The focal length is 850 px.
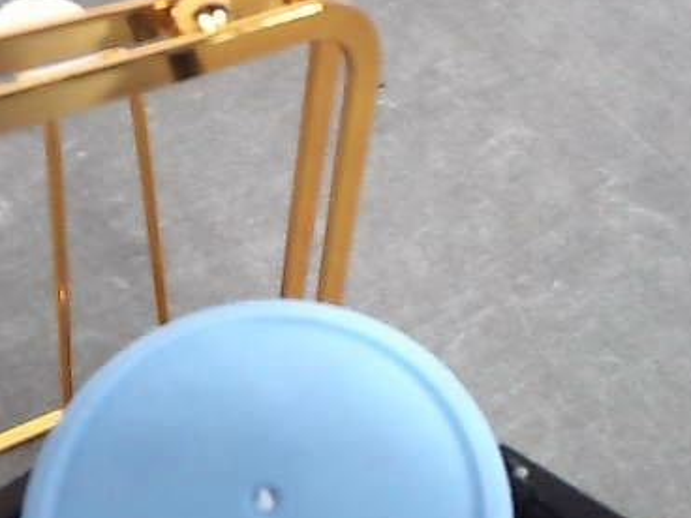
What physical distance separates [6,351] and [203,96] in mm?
166

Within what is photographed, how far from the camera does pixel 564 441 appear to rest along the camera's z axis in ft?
0.938

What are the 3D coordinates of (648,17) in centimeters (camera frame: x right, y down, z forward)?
(16.3, -13.0, 48.4)

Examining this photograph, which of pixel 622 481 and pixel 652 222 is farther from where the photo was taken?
pixel 652 222

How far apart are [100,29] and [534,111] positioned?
12.97 inches

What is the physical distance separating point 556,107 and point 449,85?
5.1 cm

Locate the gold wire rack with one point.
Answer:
[42,64]

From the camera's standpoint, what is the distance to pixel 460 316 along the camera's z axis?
32.0cm

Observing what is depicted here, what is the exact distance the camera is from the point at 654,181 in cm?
38.6

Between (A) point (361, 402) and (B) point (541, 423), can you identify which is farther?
(B) point (541, 423)

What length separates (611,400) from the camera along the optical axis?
30.0 cm

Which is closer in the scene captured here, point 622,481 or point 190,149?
point 622,481

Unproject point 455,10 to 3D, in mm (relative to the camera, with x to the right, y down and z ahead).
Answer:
(58, -133, 473)

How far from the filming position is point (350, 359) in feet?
0.348

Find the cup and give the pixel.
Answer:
(269, 513)

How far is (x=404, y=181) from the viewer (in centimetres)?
37.1

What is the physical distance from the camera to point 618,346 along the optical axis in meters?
0.318

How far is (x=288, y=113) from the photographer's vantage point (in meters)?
0.397

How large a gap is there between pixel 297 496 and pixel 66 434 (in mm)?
29
